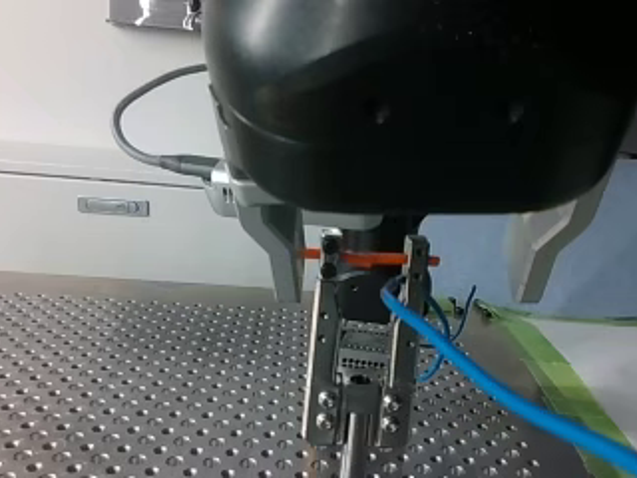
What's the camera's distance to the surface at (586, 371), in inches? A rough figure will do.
20 inches

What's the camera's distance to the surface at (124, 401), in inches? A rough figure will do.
16 inches

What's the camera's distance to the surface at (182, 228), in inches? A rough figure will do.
43 inches

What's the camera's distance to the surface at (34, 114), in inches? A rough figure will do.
51 inches

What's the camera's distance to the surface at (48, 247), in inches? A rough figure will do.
43 inches

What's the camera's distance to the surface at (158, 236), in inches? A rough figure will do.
43 inches

